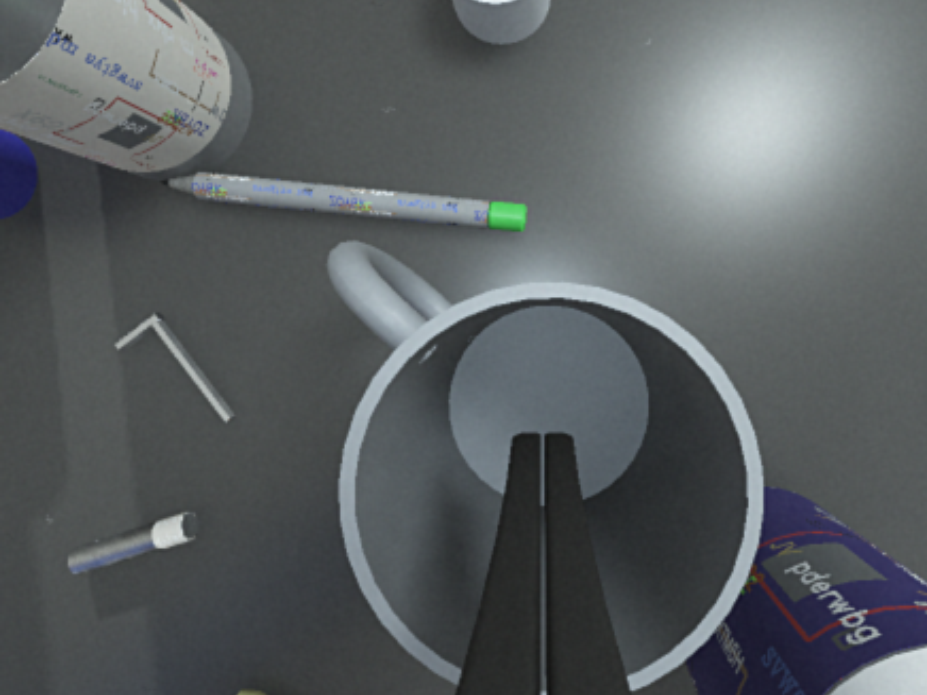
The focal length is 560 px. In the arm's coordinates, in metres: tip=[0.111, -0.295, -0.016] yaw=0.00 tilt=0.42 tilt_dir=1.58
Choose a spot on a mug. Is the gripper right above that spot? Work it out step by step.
Mug: pixel (543, 377)
Where the gripper would land: (544, 390)
Error right in the picture ≈ 0.000 m
Error up in the picture ≈ 0.005 m
Picture right, in the arm's axes = (cos(yaw), sin(yaw)) = (cos(0.00), sin(0.00)) = (1.000, 0.000)
Picture up, in the arm's axes = (-sin(yaw), cos(yaw)) = (0.000, 1.000)
Move = error right × picture right + error up × picture up = 0.000 × (1.000, 0.000) + 0.005 × (0.000, 1.000) = (0.000, 0.005) m
Target = tip + move = (0.111, -0.295) + (0.000, 0.005) = (0.111, -0.290) m
Length of the move = √(0.000² + 0.005²) = 0.005 m
Lined up (within 0.02 m)? 0.005 < 0.02, so yes
